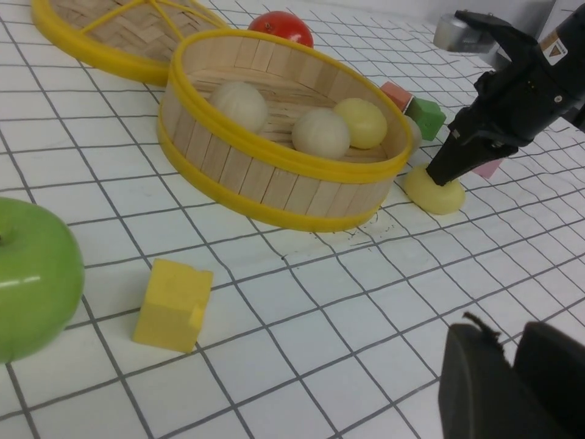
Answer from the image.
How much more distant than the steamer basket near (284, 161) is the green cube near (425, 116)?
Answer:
Approx. 229 millimetres.
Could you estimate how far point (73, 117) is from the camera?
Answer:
Approx. 441 millimetres.
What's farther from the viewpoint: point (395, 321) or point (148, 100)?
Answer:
Point (148, 100).
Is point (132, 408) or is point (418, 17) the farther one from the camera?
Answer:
Point (418, 17).
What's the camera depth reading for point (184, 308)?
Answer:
Approx. 293 millimetres.
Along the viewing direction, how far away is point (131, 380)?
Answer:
Approx. 288 millimetres.
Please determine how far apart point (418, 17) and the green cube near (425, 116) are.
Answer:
Approx. 528 millimetres.
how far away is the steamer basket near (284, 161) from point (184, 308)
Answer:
Approx. 144 millimetres.
